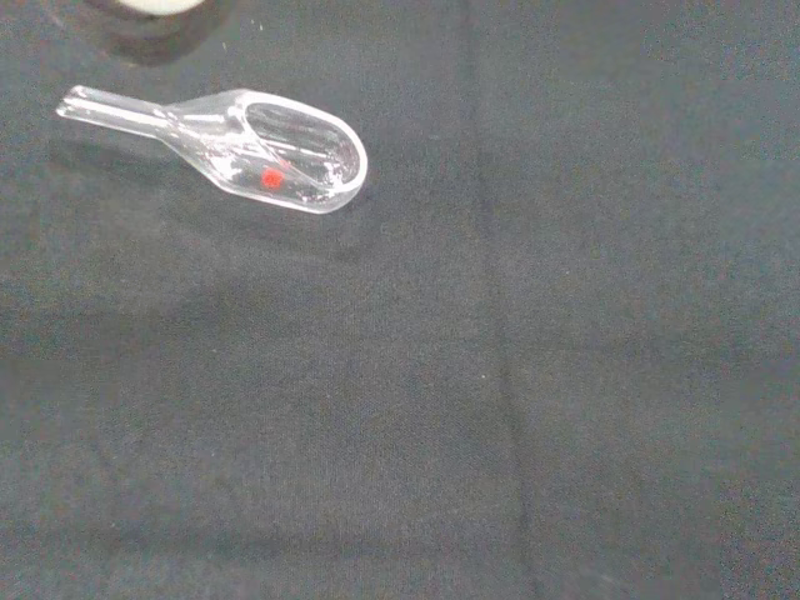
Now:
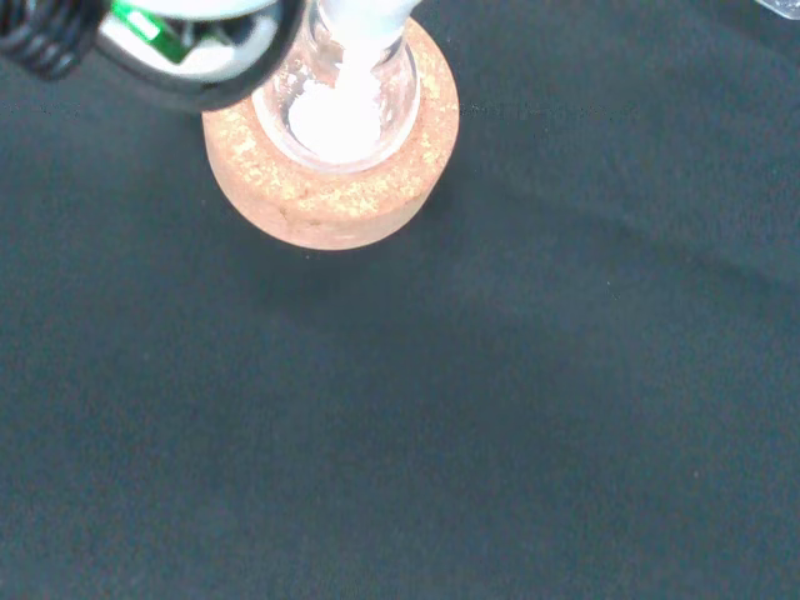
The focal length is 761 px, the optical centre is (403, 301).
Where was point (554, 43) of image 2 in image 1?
[9, 320]
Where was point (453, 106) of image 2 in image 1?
out of view
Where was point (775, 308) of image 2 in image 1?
[342, 573]
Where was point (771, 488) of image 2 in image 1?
out of view
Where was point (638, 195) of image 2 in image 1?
[135, 481]
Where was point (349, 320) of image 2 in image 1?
out of view
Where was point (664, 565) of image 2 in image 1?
out of view
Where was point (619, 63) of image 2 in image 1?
[101, 320]
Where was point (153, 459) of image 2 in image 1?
out of view
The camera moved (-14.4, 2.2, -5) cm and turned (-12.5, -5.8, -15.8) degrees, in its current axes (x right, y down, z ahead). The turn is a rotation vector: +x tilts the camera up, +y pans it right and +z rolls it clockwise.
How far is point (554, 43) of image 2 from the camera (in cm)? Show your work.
Match in image 1: (9, 320)
Lens distortion: small
Without the rotation = (9, 320) rotated by (12.5, 5.8, 15.8) degrees = (122, 60)
Parallax in x = 122 − 554 = -432 px
Pixels from centre = 122 − 403 = -281 px
Depth = (focal length × move right − pixels from centre × move ahead) / parallax = (761 × (-14.4) − (-281) × (-5)) / (-432) = (-10958.4 − 1405) / (-432) = -12363.4 / (-432) = 28.6 cm
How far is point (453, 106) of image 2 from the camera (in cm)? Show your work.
Match in image 1: out of view, so can't triangulate
Estimated depth ≈ 24.2 cm
